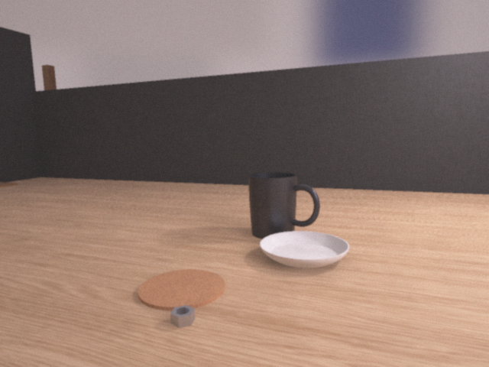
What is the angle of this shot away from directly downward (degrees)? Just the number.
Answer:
82
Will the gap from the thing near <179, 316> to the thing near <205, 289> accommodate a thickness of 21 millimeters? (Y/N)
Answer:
N
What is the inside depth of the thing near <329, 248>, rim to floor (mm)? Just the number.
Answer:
15
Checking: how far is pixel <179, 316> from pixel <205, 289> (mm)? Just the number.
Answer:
67
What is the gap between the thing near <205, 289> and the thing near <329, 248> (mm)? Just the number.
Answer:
71
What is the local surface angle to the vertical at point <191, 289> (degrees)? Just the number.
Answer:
90
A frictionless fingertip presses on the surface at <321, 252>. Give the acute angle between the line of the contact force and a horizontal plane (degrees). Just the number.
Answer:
90
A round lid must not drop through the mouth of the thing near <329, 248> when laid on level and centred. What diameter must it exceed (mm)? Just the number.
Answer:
115
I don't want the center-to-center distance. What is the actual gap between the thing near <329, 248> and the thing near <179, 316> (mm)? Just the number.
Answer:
140
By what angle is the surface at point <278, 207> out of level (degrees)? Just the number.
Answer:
88
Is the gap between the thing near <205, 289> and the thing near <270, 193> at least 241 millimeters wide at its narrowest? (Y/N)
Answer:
N
